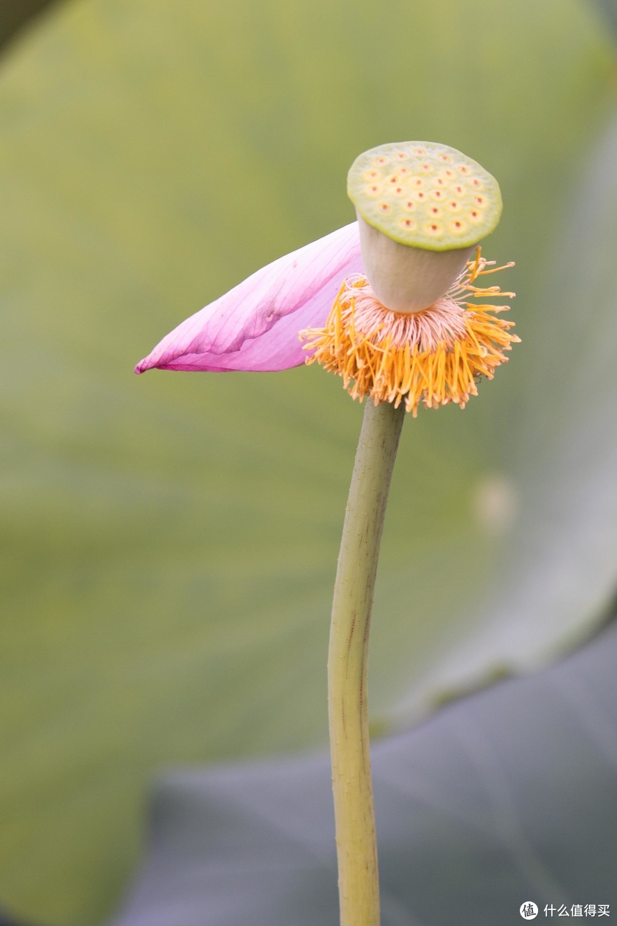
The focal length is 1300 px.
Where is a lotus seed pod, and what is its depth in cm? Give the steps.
Location: (419, 218)
Edges: (403, 310), (432, 143)
Span in the image = √((432 − 403)² + (310 − 143)²) = 169 px
True span ≈ 4.2 cm
Distance from the camera = focal length × true span / span in the image = 1300 × 4.2 / 169 = 32.3 cm
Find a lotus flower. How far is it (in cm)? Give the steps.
Location: (371, 292)
Edges: (138, 372), (499, 216)
Span in the image = √((499 − 138)² + (372 − 216)²) = 393 px
True span ≈ 10.4 cm
Distance from the camera = focal length × true span / span in the image = 1300 × 10.4 / 393 = 34.4 cm
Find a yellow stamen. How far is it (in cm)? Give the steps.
Location: (415, 343)
Edges: (307, 358), (512, 334)
Span in the image = √((512 − 307)² + (358 − 334)²) = 206 px
True span ≈ 5.5 cm
Distance from the camera = focal length × true span / span in the image = 1300 × 5.5 / 206 = 34.7 cm
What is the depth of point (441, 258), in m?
0.318
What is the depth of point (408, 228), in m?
0.315
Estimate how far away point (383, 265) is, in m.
0.326
